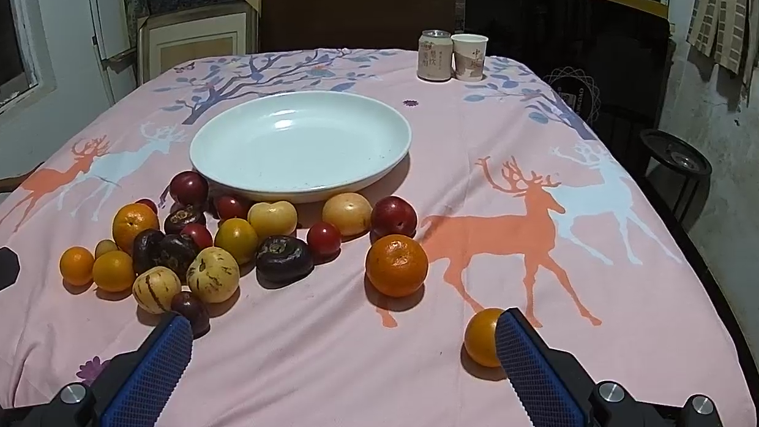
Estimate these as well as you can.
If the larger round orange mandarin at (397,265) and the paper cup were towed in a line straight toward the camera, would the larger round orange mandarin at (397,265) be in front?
yes

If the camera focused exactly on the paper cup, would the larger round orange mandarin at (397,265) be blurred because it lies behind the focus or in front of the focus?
in front of the focus

